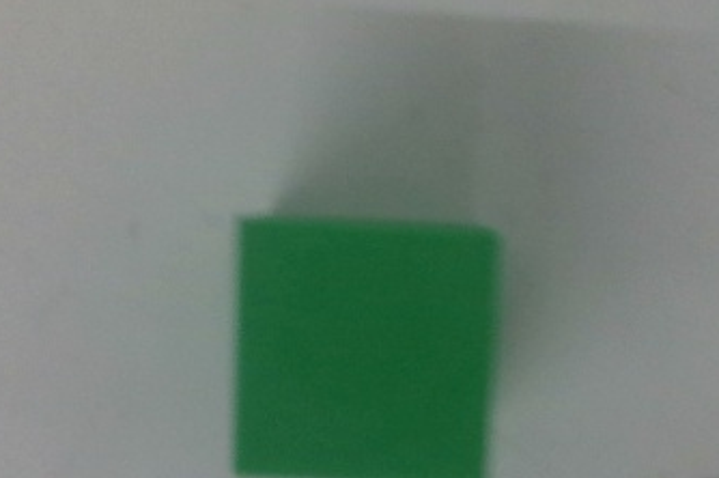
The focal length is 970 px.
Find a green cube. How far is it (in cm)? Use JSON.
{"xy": [364, 293], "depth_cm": 18.2}
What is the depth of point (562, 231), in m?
0.23
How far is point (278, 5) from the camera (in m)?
0.23
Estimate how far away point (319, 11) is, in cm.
23.1
